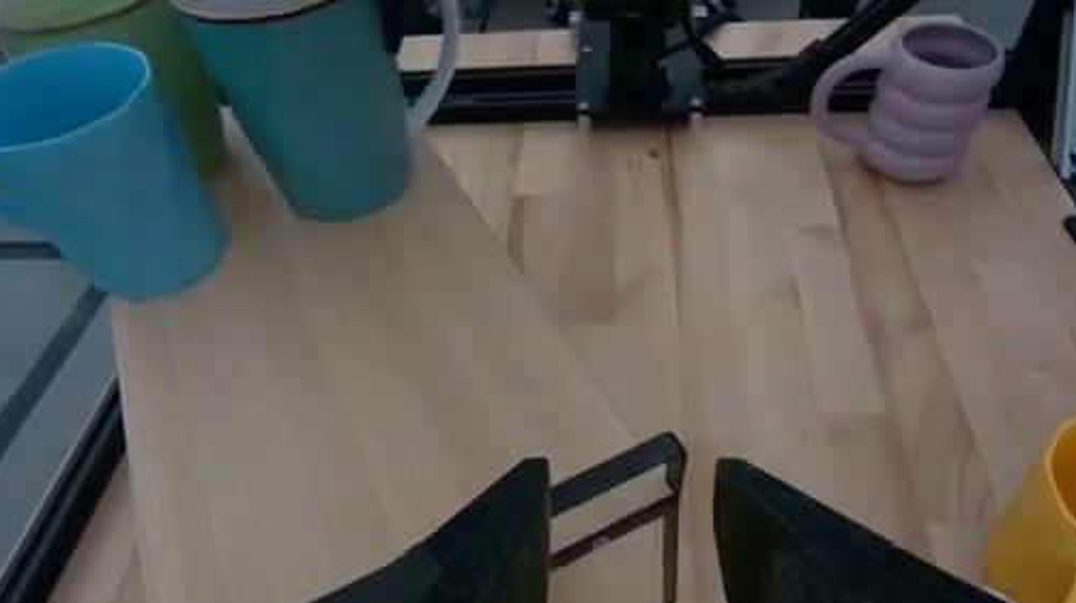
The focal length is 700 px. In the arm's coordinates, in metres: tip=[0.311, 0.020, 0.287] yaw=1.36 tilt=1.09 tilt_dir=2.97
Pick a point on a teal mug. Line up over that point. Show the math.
Teal mug: at (308, 101)
Going straight down, the gripper lands: below the image
Offset right in the image ~ -0.147 m
Offset up in the image ~ 0.260 m
Image right, in the arm's axes = (cos(yaw), sin(yaw)) = (cos(1.36), sin(1.36)) = (0.209, 0.978)
Image up, in the arm's axes = (-sin(yaw), cos(yaw)) = (-0.978, 0.209)
Move = offset right * image right + offset up * image up = -0.147 * (0.209, 0.978) + 0.260 * (-0.978, 0.209) = (-0.285, -0.089) m
Goal = tip + move = (0.311, 0.020) + (-0.285, -0.089) = (0.026, -0.069) m
Distance to move = sqrt((-0.285)**2 + (-0.089)**2) = 0.299 m
Already lined up (within 0.02 m)? 0.299 >= 0.02, so no
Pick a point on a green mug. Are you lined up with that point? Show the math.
Green mug: at (93, 16)
Going straight down, the gripper lands: below the image
Offset right in the image ~ -0.258 m
Offset up in the image ~ 0.305 m
Image right, in the arm's axes = (cos(yaw), sin(yaw)) = (cos(1.36), sin(1.36)) = (0.209, 0.978)
Image up, in the arm's axes = (-sin(yaw), cos(yaw)) = (-0.978, 0.209)
Move = offset right * image right + offset up * image up = -0.258 * (0.209, 0.978) + 0.305 * (-0.978, 0.209) = (-0.352, -0.189) m
Goal = tip + move = (0.311, 0.020) + (-0.352, -0.189) = (-0.041, -0.169) m
Distance to move = sqrt((-0.352)**2 + (-0.189)**2) = 0.400 m
Lined up (within 0.02 m)? 0.400 >= 0.02, so no
